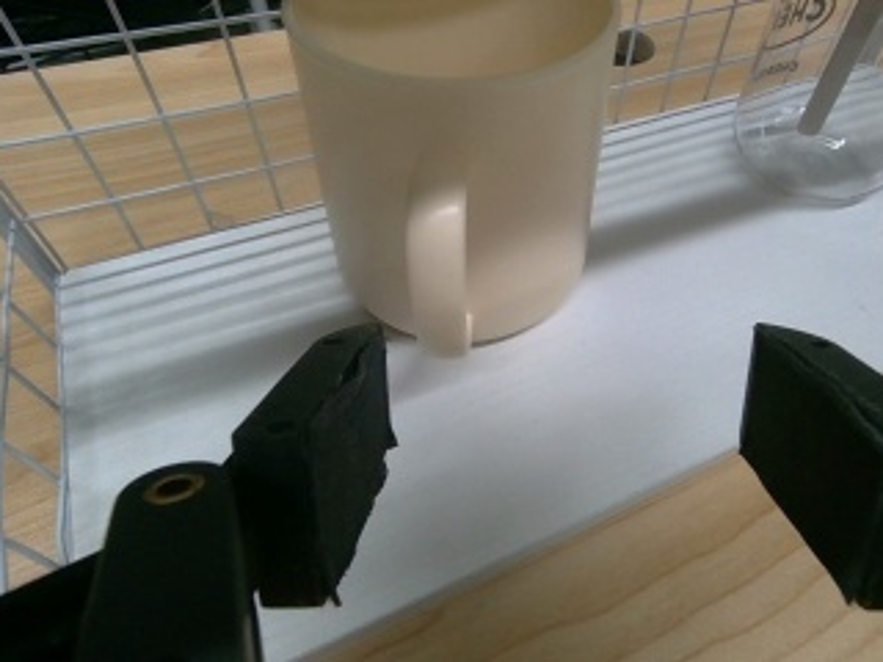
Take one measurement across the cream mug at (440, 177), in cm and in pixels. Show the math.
Real size ≈ 7.3 cm
Edges: (321, 177), (594, 177)
Size in pixels = 594 - 321 = 273 px
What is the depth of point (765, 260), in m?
0.222
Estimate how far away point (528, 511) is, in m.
0.161
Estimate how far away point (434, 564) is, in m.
0.152
